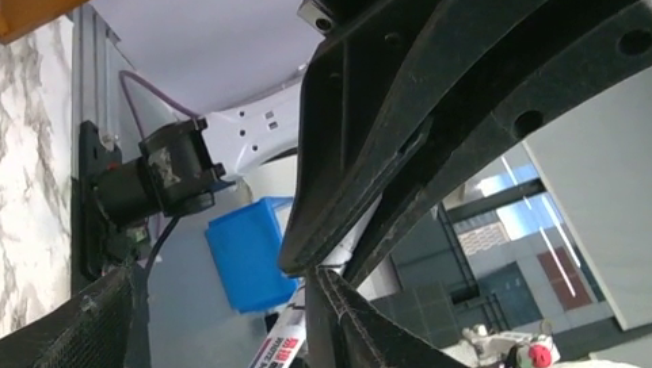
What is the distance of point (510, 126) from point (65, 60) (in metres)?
0.60

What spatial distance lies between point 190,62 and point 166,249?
317mm

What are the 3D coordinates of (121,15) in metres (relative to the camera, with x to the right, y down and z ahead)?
(-0.281, -0.231, 0.781)

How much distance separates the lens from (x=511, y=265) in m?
2.62

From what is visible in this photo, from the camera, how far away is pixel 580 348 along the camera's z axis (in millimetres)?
2544

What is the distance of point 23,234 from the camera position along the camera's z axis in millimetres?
461

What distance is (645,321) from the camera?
8.312 ft

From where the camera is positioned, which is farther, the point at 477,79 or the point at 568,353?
the point at 568,353

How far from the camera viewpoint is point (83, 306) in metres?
0.11

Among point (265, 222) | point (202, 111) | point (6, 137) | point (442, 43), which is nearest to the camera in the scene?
point (442, 43)

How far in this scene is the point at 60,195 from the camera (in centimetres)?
53.6

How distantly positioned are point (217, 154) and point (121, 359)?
43.8 centimetres

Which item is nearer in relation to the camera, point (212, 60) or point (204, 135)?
point (204, 135)

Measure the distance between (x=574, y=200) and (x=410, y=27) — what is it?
282.9cm

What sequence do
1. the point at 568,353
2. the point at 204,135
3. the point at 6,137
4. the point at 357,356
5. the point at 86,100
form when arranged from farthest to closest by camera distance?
the point at 568,353 → the point at 86,100 → the point at 204,135 → the point at 6,137 → the point at 357,356

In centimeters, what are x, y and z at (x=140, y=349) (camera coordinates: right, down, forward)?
(-18.8, 16.8, 56.8)

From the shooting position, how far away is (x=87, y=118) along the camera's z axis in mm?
648

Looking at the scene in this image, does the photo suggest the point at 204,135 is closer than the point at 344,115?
No

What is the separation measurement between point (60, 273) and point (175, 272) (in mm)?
236

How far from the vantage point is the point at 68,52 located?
0.66m

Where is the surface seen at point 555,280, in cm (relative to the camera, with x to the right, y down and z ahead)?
(97.8, 42.3, 268.0)

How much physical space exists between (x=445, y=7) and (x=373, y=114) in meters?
0.04

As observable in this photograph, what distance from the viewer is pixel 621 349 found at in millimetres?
2515
